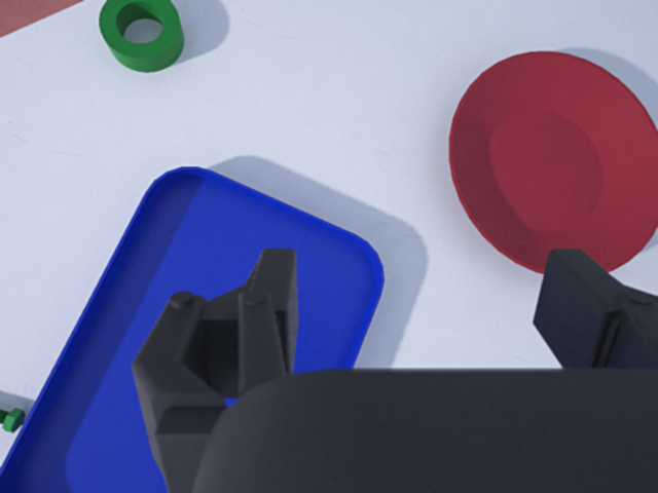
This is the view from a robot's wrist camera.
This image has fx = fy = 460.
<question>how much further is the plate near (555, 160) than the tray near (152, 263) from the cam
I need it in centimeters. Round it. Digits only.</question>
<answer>6</answer>
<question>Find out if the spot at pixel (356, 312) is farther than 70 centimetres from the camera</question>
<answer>No</answer>
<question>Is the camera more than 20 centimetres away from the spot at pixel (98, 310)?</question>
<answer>Yes</answer>
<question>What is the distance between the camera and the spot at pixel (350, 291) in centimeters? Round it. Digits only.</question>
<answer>33</answer>
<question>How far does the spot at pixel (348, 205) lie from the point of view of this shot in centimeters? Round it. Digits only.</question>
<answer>34</answer>
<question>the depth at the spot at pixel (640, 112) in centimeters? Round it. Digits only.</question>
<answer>36</answer>
